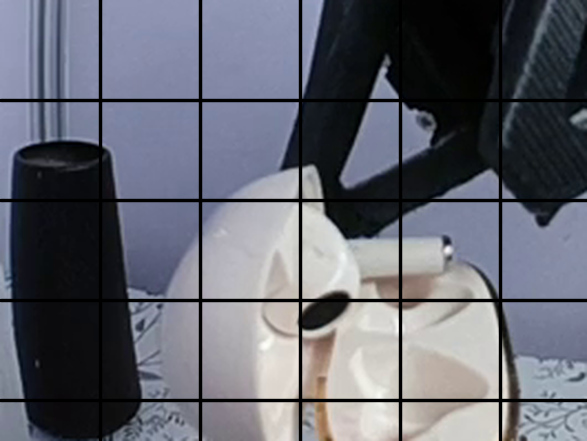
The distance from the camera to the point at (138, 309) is 30.6 inches.
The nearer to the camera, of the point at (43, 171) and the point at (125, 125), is the point at (43, 171).
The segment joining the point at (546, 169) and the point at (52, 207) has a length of 17.6 inches.
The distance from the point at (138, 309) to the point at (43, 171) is 12.0 inches.
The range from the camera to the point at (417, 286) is 4.2 inches.
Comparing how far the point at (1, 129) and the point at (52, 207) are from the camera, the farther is the point at (1, 129).
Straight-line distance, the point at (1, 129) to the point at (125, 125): 5.5 inches.
